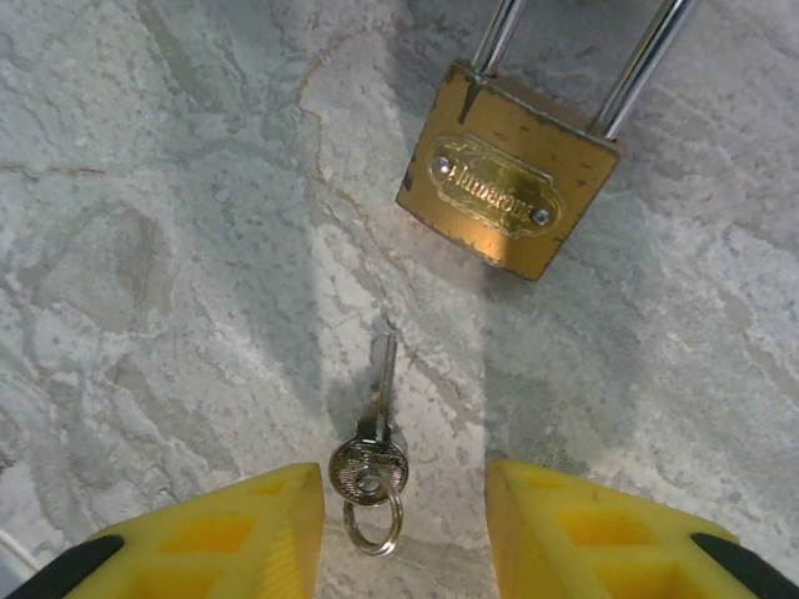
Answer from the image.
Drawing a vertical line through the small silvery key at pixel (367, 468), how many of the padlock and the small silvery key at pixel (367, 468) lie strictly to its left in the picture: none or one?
none
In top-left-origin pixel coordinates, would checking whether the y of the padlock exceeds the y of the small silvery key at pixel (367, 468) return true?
no
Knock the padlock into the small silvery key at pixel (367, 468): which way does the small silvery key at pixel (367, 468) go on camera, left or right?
left
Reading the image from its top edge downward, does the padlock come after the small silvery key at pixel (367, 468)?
no
